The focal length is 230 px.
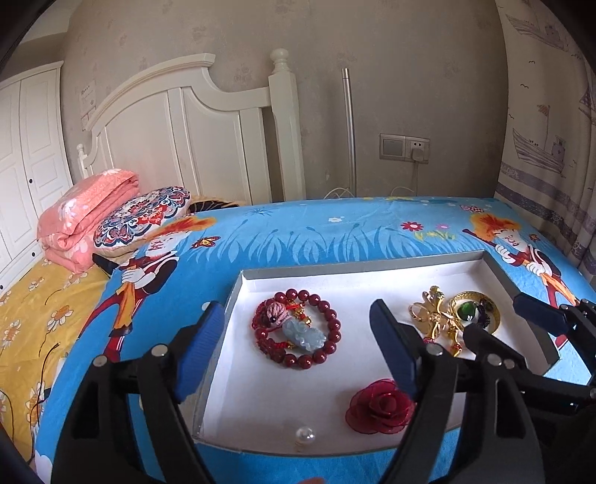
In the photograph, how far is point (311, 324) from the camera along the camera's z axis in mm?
200

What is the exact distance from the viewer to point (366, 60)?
0.531 m

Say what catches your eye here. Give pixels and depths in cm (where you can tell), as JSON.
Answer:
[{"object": "red bead bracelet", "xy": [320, 328]}, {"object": "bed", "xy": [298, 231], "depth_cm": 35.2}, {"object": "loose pearl", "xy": [304, 435], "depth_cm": 11.4}, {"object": "gold jewelry", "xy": [432, 317]}, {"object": "white tray", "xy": [372, 275], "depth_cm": 22.7}]

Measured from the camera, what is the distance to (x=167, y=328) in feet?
0.675

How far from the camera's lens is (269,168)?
777 millimetres

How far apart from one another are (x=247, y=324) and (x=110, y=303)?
8.64 inches

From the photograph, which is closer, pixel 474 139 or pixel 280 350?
pixel 280 350

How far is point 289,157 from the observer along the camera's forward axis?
2.319ft

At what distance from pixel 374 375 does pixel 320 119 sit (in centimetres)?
73.9

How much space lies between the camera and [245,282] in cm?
23.1

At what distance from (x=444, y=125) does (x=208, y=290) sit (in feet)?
2.664

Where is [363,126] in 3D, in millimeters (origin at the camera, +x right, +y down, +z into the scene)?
(214, -387, 656)

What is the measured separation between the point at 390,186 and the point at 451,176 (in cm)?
24.0

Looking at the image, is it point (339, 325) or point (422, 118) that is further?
point (422, 118)

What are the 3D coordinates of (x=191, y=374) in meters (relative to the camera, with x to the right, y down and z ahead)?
(-0.038, 0.047, 0.067)

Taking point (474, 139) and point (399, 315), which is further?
point (474, 139)

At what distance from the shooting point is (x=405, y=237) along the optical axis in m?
0.312

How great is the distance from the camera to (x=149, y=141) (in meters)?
0.801
